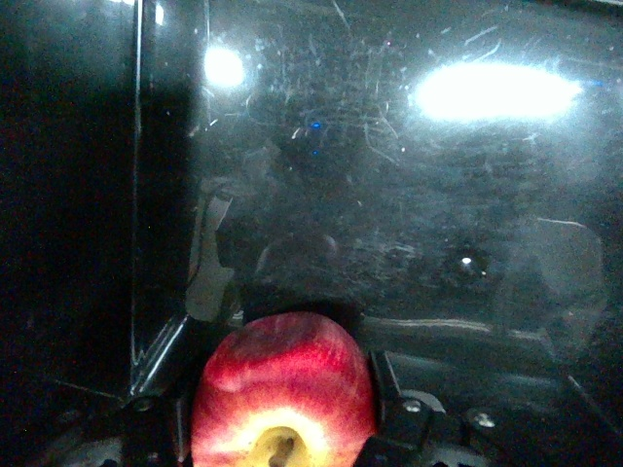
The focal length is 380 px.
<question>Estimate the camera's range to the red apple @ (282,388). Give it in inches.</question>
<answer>approximately 4.6 in</answer>
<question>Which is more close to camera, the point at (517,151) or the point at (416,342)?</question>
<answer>the point at (517,151)</answer>
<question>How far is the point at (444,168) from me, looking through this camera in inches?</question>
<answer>approximately 6.1 in</answer>
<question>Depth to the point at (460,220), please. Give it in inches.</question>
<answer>approximately 6.4 in</answer>
